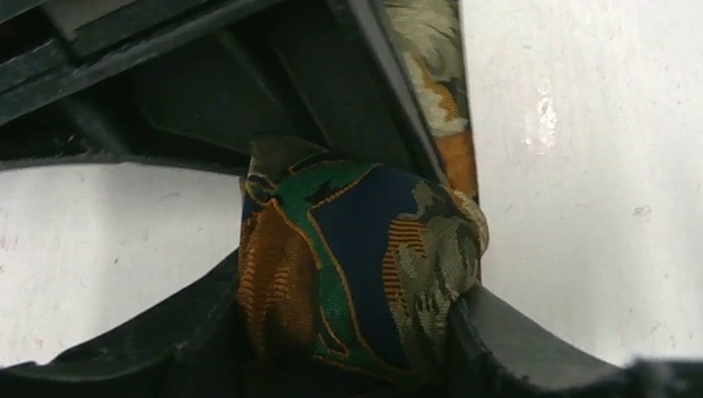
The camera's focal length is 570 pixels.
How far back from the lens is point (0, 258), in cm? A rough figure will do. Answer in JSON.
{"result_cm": 18}
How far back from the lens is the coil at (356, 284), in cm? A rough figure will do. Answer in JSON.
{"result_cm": 10}
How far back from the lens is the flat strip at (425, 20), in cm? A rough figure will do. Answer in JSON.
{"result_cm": 18}
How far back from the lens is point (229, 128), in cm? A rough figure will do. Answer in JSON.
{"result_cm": 13}
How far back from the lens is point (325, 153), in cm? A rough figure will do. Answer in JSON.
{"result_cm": 13}
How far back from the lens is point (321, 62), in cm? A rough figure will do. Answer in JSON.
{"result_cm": 12}
